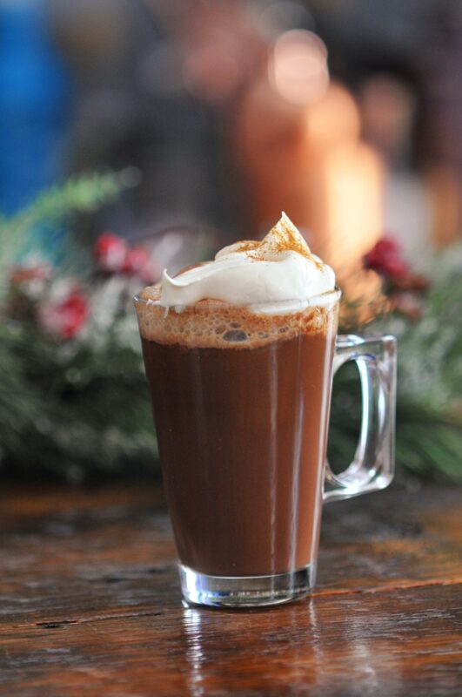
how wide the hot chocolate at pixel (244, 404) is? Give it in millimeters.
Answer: about 71mm
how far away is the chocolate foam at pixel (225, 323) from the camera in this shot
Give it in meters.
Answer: about 0.63m
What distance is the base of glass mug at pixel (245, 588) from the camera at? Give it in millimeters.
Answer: about 666mm
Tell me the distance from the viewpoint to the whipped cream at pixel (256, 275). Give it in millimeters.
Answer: about 632mm
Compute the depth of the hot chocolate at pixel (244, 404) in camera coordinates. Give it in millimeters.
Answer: about 643mm
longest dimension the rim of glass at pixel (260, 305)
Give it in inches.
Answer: about 3in
